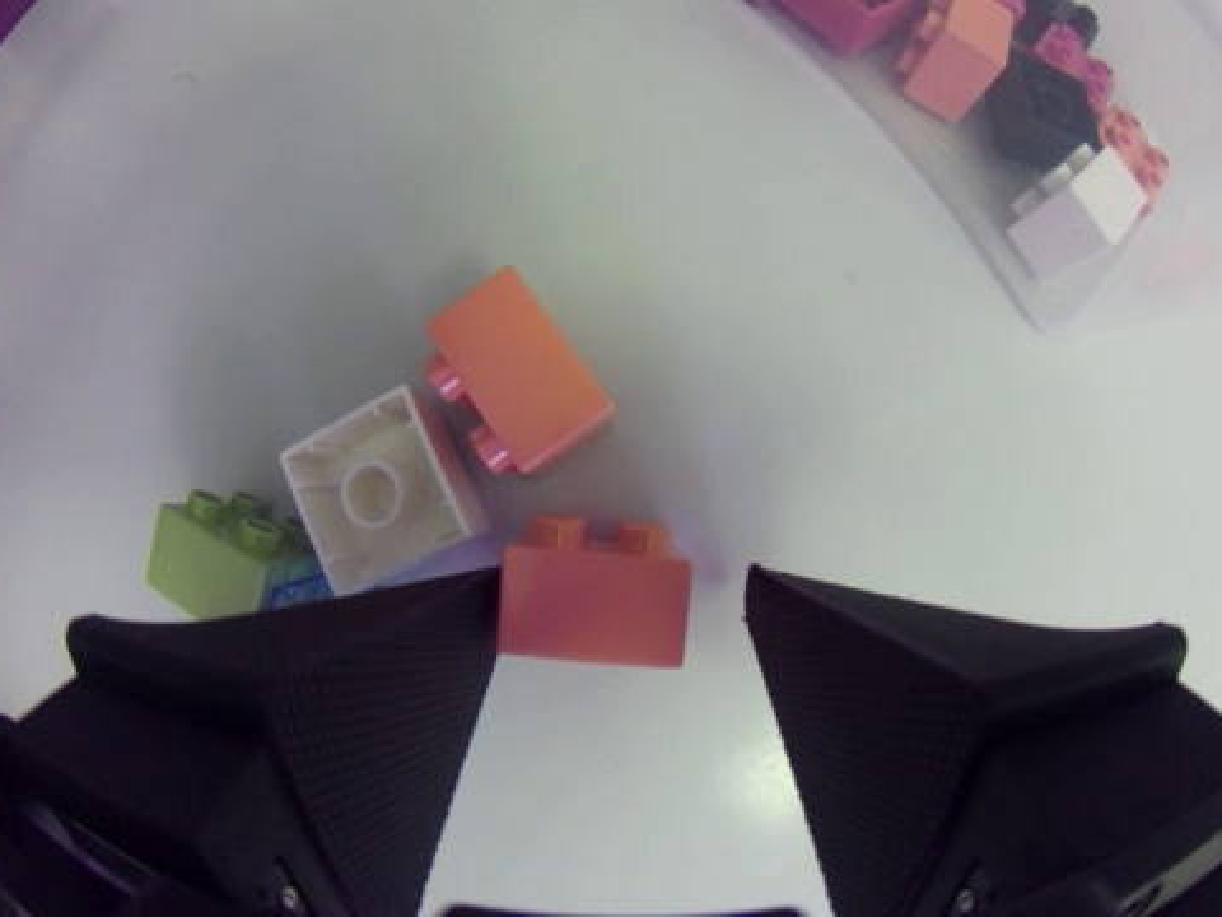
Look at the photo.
What's the actual width across the orange brick near <523, 370>? Answer in m. No need to be exact. Tell me briefly. Around 0.02 m across.
what is distance between the white brick near <378, 485> and the lime-green brick near <215, 551>
Answer in m. No need to be exact. Tell me briefly. Looks like 0.04 m.
Does the red-orange brick near <596, 594> measure wider than 0.07 m across? No
Checking: how far is the lime-green brick near <215, 551> from my camera right now? Answer in m. No need to be exact. Answer in a sentence. It's 0.09 m away.
